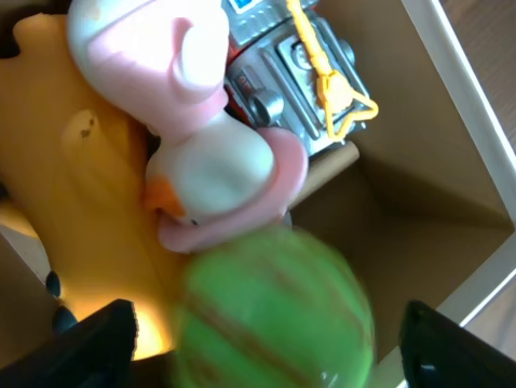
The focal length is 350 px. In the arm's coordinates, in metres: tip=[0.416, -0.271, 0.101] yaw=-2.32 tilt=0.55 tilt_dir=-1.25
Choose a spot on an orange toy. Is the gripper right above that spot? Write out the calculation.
Orange toy: pixel (58, 142)
Going straight down, the gripper lands at: (245, 304)
Error right in the picture ≈ -0.059 m
Error up in the picture ≈ 0.052 m
Picture right, in the arm's axes = (cos(yaw), sin(yaw)) = (cos(-2.32), sin(-2.32)) = (-0.681, -0.732)
Picture up, in the arm's axes = (-sin(yaw), cos(yaw)) = (0.732, -0.681)
Move = error right × picture right + error up × picture up = -0.059 × (-0.681, -0.732) + 0.052 × (0.732, -0.681) = (0.078, 0.008) m
Target = tip + move = (0.416, -0.271) + (0.078, 0.008) = (0.494, -0.263) m
Length of the move = √(0.078² + 0.008²) = 0.078 m
Lined up (within 0.02 m)? 0.078 ≥ 0.02, so no
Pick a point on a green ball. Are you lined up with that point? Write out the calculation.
Green ball: pixel (276, 330)
Going straight down, the gripper lands at: (245, 304)
Error right in the picture ≈ 0.010 m
Error up in the picture ≈ -0.007 m
Picture right, in the arm's axes = (cos(yaw), sin(yaw)) = (cos(-2.32), sin(-2.32)) = (-0.681, -0.732)
Picture up, in the arm's axes = (-sin(yaw), cos(yaw)) = (0.732, -0.681)
Move = error right × picture right + error up × picture up = 0.010 × (-0.681, -0.732) + (-0.007) × (0.732, -0.681) = (-0.012, -0.003) m
Target = tip + move = (0.416, -0.271) + (-0.012, -0.003) = (0.404, -0.274) m
Length of the move = √((-0.012)² + (-0.003)²) = 0.012 m
Lined up (within 0.02 m)? 0.012 < 0.02, so yes
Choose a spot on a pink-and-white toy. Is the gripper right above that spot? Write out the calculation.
Pink-and-white toy: pixel (227, 169)
Going straight down, the gripper lands at: (245, 304)
Error right in the picture ≈ -0.003 m
Error up in the picture ≈ 0.043 m
Picture right, in the arm's axes = (cos(yaw), sin(yaw)) = (cos(-2.32), sin(-2.32)) = (-0.681, -0.732)
Picture up, in the arm's axes = (-sin(yaw), cos(yaw)) = (0.732, -0.681)
Move = error right × picture right + error up × picture up = -0.003 × (-0.681, -0.732) + 0.043 × (0.732, -0.681) = (0.034, -0.027) m
Target = tip + move = (0.416, -0.271) + (0.034, -0.027) = (0.450, -0.298) m
Length of the move = √(0.034² + (-0.027)²) = 0.043 m
Lined up (within 0.02 m)? 0.043 ≥ 0.02, so no
